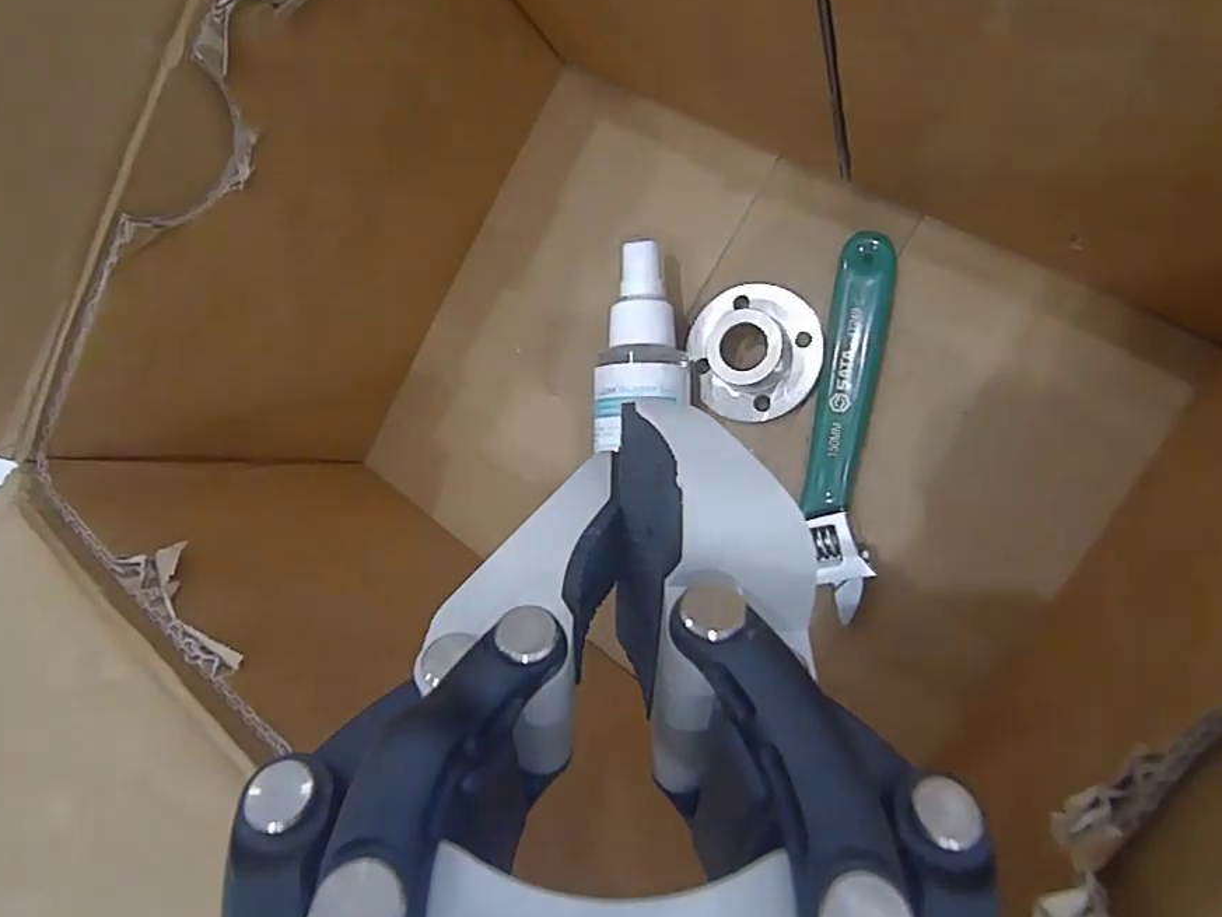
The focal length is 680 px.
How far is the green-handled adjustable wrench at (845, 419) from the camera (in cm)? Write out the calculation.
True size ≈ 13.5 cm
Opposite edges: (833, 590), (860, 231)
Apparent size = √((860 - 833)² + (590 - 231)²) = 360 px
Distance = focal length · true size / apparent size = 680 · 13.5 / 360 = 25.5 cm
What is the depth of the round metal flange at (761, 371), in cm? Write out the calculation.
True size ≈ 5.6 cm
Opposite edges: (741, 284), (773, 419)
Apparent size = √((773 - 741)² + (419 - 284)²) = 139 px
Distance = focal length · true size / apparent size = 680 · 5.6 / 139 = 27.4 cm
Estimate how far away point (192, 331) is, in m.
0.24
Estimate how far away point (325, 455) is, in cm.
32.2
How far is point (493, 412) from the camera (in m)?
0.32
